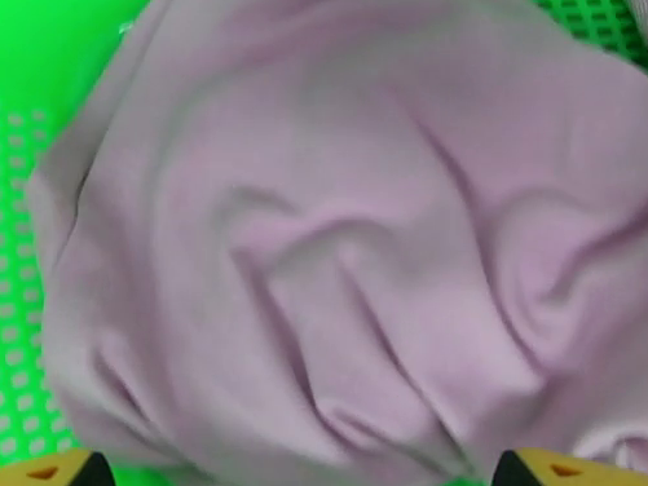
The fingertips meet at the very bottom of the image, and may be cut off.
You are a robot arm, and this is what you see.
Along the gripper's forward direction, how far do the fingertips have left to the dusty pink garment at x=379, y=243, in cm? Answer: 8 centimetres.
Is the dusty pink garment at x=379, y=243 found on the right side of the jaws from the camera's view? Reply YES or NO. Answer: YES.
